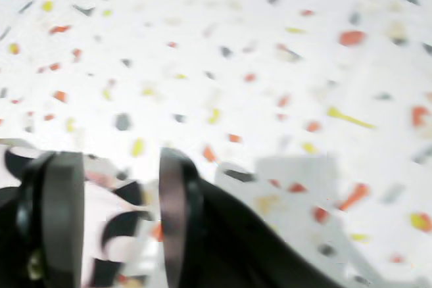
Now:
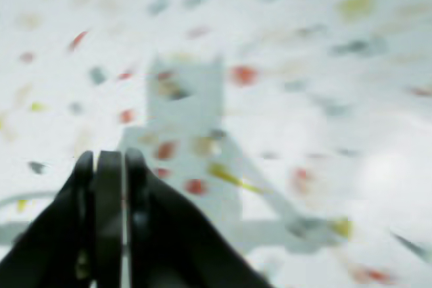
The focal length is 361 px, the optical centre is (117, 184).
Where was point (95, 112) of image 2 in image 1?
[223, 84]
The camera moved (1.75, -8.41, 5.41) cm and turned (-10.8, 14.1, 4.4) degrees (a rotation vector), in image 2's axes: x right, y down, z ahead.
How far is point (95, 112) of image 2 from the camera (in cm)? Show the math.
In image 1: (223, 84)
Lens distortion: small
Without the rotation = (223, 84) rotated by (10.8, -14.1, -4.4) degrees = (125, 6)
Parallax in y = 6 - 112 = -106 px
Pixels from centre = 6 - 184 = -178 px
Depth = (focal length × move down - pixels from centre × move ahead) / parallax = (361 × (-8.41) - (-178) × 5.41) / (-106) = (-3036.01 - (-962.98)) / (-106) = -2073.03 / (-106) = 19.6 cm
